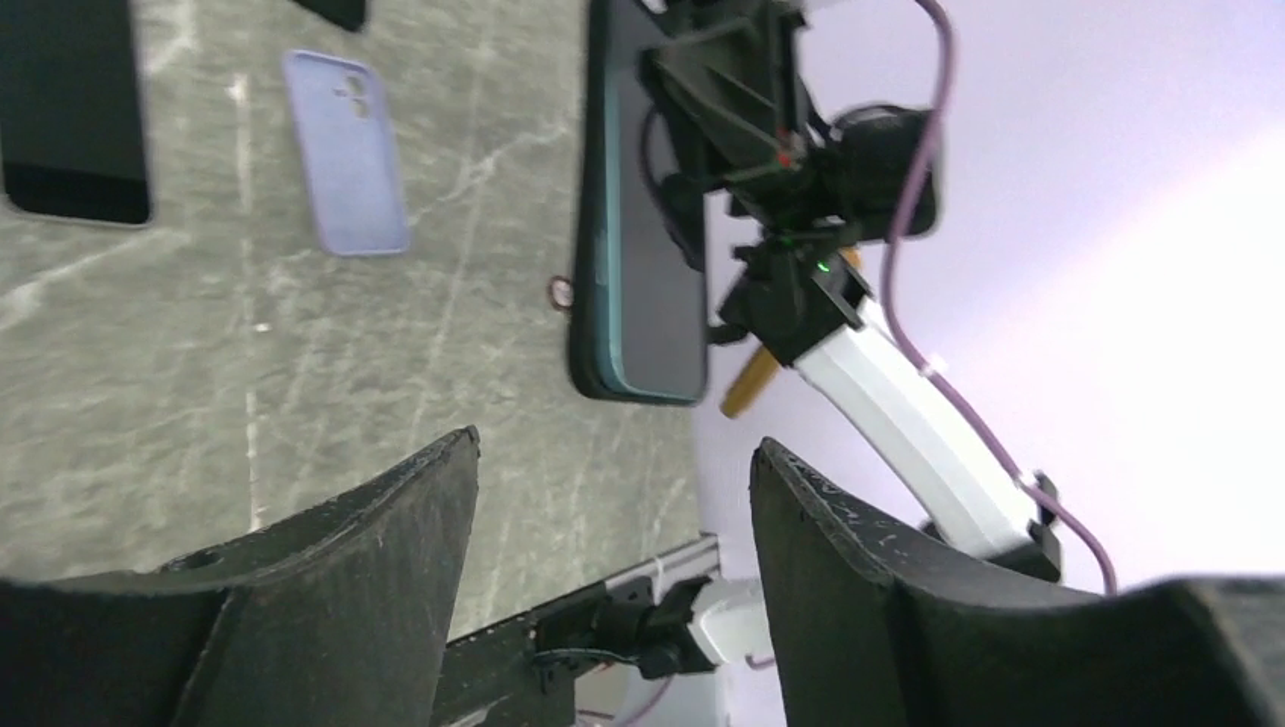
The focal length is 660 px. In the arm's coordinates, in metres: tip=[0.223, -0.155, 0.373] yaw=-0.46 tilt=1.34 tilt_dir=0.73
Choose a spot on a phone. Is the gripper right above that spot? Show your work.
Phone: pixel (644, 227)
Going straight down, the gripper lands at: (45, 486)
Error right in the picture ≈ 0.059 m
Error up in the picture ≈ 0.086 m
Picture right, in the arm's axes = (cos(yaw), sin(yaw)) = (cos(-0.46), sin(-0.46)) = (0.896, -0.444)
Picture up, in the arm's axes = (-sin(yaw), cos(yaw)) = (0.444, 0.896)
Move = error right × picture right + error up × picture up = 0.059 × (0.896, -0.444) + 0.086 × (0.444, 0.896) = (0.091, 0.051) m
New position = tip + move = (0.223, -0.155) + (0.091, 0.051) = (0.314, -0.104) m
Length of the move = √(0.091² + 0.051²) = 0.104 m
Lined up (within 0.02 m)? 0.104 ≥ 0.02, so no
